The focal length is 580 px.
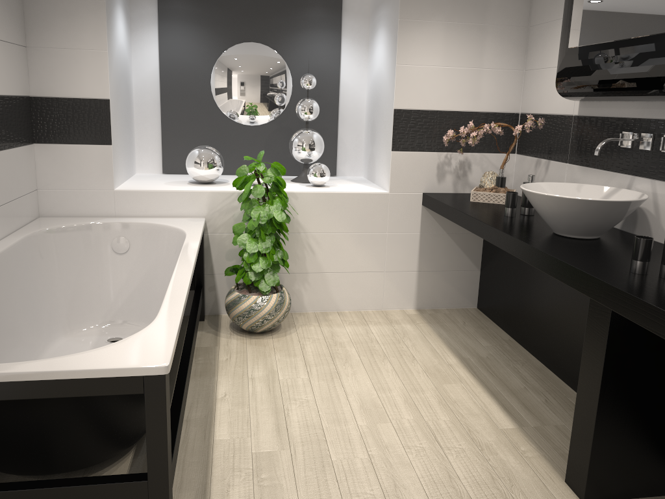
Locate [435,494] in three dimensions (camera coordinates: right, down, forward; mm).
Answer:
(387, 992, 2167)

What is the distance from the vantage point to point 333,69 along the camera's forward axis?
14.7 ft

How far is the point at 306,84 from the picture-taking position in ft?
13.5

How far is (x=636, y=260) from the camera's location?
2.12 m

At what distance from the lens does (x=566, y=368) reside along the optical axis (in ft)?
10.1

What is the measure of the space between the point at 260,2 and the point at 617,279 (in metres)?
3.31

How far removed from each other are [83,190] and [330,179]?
1801 mm

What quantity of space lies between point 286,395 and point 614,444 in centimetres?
147

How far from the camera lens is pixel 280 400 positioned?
9.21 feet

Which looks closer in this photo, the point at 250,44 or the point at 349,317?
the point at 349,317

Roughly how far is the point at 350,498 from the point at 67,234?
2.27 metres

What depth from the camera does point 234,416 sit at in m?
2.65

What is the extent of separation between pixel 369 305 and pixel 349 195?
80cm

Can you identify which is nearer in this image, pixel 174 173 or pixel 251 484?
pixel 251 484

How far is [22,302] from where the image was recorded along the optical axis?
9.69 ft

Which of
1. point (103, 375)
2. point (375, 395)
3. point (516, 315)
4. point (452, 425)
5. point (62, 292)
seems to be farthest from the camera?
point (516, 315)

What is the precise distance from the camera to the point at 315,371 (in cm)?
312

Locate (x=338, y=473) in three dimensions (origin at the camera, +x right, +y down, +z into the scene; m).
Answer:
(0.02, 0.96, 2.27)

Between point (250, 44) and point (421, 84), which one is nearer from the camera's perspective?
point (421, 84)

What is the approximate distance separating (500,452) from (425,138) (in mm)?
2121

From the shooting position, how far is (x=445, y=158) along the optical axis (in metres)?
3.93

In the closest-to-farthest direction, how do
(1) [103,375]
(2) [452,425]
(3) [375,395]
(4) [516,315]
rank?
(1) [103,375] < (2) [452,425] < (3) [375,395] < (4) [516,315]

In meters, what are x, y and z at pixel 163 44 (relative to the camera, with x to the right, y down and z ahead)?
(-1.24, -1.37, 4.24)
